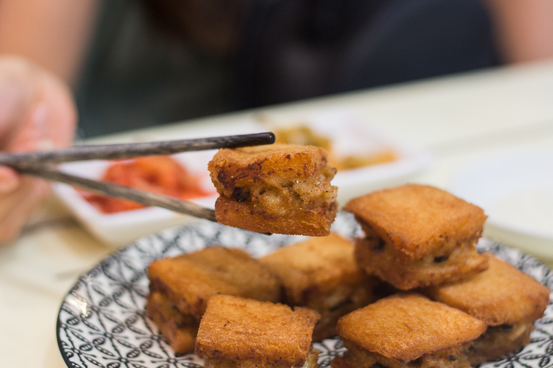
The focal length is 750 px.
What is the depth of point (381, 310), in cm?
25.0
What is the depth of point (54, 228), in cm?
36.1
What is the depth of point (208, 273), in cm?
27.1
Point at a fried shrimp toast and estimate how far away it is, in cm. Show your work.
Pixel: (418, 236)
Edge pixels: (344, 208), (486, 258)
Apparent size = sqrt((486 - 344)^2 + (258 - 208)^2) = 151 px
Physical size ≈ 5.3 cm
Depth = focal length * physical size / apparent size = 750 * 5.3 / 151 = 26.3 cm
